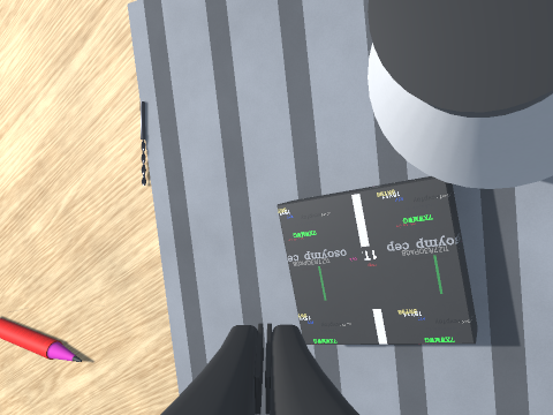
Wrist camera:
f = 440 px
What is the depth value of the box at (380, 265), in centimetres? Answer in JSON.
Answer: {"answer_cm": 22.8}
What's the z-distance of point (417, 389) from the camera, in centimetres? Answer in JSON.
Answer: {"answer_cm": 25.1}
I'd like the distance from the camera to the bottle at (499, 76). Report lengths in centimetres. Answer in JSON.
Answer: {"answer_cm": 5.6}
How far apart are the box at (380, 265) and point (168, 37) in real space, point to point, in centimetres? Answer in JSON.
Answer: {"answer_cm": 20.5}
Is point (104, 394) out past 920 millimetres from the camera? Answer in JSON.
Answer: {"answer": false}
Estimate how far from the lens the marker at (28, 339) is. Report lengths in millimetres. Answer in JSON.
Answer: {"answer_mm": 389}
